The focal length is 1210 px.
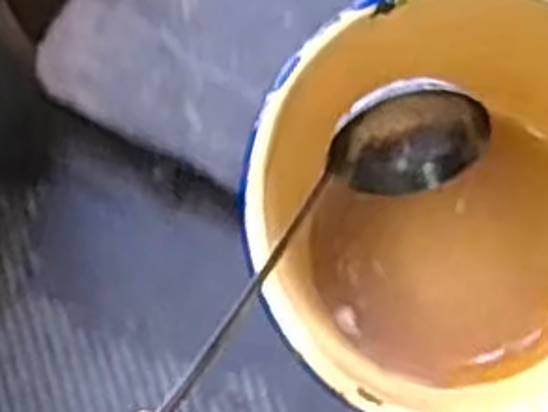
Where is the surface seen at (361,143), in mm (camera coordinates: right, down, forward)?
(37, -27, 514)

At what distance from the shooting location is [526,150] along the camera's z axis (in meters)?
0.63

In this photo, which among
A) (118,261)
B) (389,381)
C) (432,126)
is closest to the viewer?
(432,126)

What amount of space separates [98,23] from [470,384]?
1078 millimetres

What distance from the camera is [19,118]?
62.37 inches

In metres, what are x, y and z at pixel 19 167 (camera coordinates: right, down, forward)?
(-0.325, -0.050, 1.590)

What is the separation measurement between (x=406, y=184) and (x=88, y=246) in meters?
1.09

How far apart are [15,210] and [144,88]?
226 mm

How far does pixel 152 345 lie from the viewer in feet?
4.97

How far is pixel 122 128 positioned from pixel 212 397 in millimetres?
359

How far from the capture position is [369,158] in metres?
0.52

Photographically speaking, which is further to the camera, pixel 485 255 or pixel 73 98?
pixel 73 98

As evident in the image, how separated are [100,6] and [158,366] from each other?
1.534 feet

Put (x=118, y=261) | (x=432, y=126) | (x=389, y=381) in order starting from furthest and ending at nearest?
1. (x=118, y=261)
2. (x=389, y=381)
3. (x=432, y=126)

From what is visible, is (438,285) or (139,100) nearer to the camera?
(438,285)

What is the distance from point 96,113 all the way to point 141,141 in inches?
2.59

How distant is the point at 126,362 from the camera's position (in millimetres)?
1508

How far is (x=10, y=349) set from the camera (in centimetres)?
151.9

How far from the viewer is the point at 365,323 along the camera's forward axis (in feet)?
2.04

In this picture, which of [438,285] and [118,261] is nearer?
[438,285]

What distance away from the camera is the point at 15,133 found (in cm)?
158.9

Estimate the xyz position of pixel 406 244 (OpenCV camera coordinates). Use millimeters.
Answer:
(70, 20, 631)

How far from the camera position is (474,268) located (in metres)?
0.63
